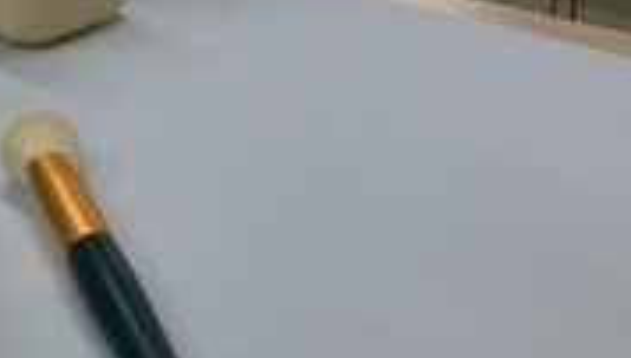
Camera distance of the spot at pixel <104, 147>? -> Looks like 30.0cm.
Which sits in front relative to the camera, the spot at pixel <469, 164> or the spot at pixel <19, 40>? -> Should be the spot at pixel <469, 164>.
Pick the farther one: the spot at pixel <320, 101> or the spot at pixel <409, 274>. -> That's the spot at pixel <320, 101>.
quick q: the spot at pixel <451, 161> farther from cam than the spot at pixel <246, 352>? -> Yep.
How far apart, point to point, are the spot at pixel <19, 40> and the spot at pixel <409, 274>? -> They're about 24.1cm apart.
